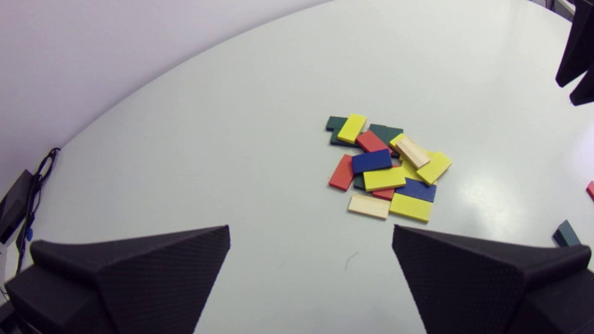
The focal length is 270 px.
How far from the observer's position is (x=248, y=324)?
217 millimetres

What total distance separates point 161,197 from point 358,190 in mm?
257

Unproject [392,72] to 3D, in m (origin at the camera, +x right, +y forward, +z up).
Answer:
(0.145, 0.372, 0.145)

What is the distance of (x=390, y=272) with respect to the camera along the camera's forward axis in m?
0.218

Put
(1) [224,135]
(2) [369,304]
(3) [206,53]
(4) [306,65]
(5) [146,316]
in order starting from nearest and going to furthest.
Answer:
(5) [146,316] → (2) [369,304] → (1) [224,135] → (4) [306,65] → (3) [206,53]

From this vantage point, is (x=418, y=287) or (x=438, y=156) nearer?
(x=418, y=287)

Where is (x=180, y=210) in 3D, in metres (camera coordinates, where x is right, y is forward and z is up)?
(-0.147, 0.311, -0.055)

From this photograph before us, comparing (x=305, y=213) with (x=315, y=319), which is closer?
(x=315, y=319)

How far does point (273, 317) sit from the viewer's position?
21.7 cm

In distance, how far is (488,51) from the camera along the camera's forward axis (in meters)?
0.366

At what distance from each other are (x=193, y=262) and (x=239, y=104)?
0.353 m

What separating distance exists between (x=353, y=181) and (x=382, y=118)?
0.101m

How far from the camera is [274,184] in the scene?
0.991 feet

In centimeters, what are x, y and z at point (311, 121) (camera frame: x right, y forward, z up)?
(1.9, 34.6, 6.0)

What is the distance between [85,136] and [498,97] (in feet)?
2.793

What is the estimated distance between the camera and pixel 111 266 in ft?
0.148

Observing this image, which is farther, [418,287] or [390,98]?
[390,98]

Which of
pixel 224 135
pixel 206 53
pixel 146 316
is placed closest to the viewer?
pixel 146 316

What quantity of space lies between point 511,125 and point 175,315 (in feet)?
1.297

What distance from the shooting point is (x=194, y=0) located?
482 millimetres

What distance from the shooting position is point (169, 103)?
46.6 cm

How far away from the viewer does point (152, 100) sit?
491mm

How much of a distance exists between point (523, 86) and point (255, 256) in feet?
1.533
